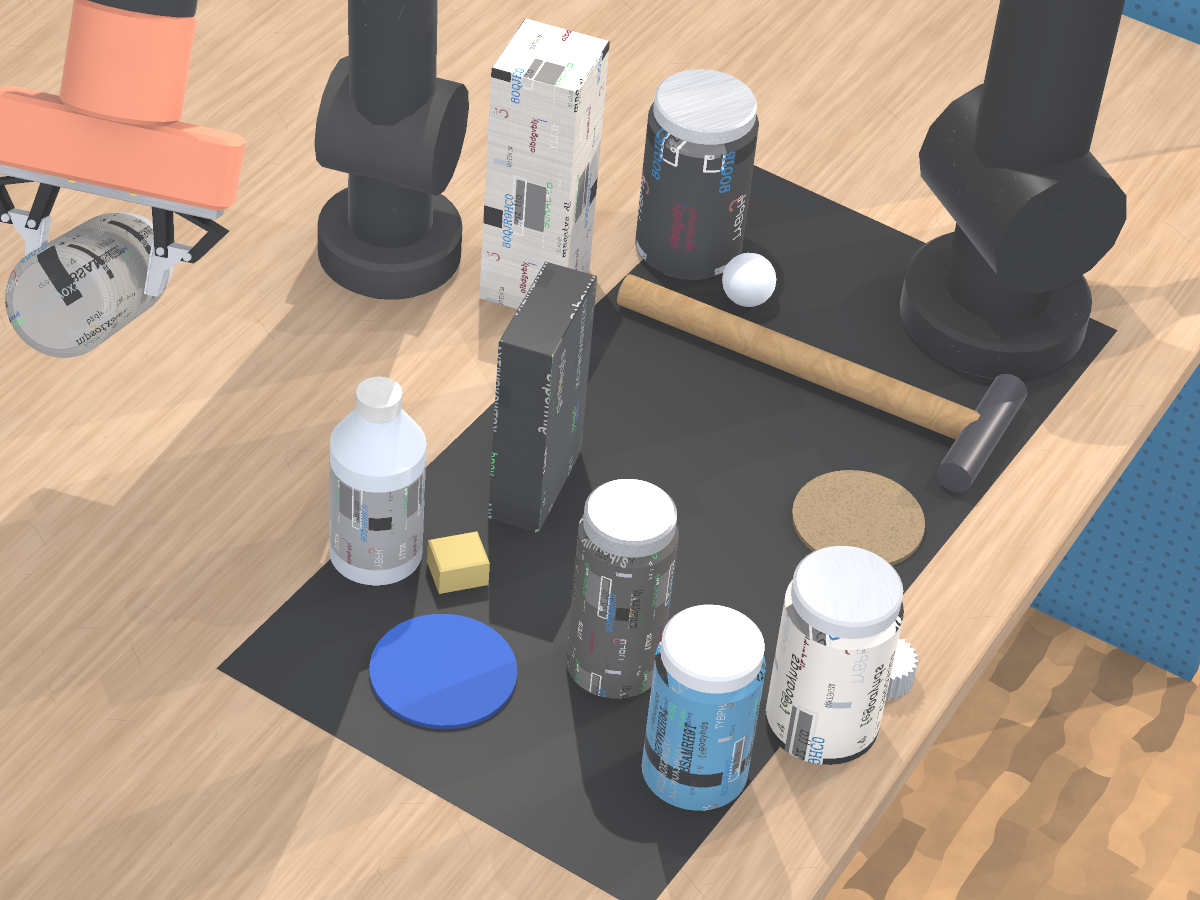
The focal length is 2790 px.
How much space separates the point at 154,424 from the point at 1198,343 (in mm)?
793

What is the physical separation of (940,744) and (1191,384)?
0.44m

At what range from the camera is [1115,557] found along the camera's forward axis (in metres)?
2.83

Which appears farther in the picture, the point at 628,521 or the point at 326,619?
the point at 326,619

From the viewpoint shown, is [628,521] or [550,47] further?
[550,47]

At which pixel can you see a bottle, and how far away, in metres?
(377, 487), 1.834 metres

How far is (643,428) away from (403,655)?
284mm

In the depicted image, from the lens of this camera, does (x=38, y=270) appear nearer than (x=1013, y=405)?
Yes

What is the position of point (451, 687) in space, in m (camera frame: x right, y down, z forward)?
(-0.098, 0.156, 1.834)

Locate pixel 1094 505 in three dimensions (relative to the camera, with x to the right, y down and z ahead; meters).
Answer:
(0.359, 0.040, 2.026)

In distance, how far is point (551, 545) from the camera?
1938mm

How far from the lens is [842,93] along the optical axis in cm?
233.7

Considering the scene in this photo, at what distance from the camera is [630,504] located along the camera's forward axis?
1.76 metres

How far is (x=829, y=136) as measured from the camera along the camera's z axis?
2293 mm

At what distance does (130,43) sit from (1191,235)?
1048mm

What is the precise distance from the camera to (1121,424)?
2069 millimetres

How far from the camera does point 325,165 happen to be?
81.18 inches

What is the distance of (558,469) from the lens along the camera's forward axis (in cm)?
194.9
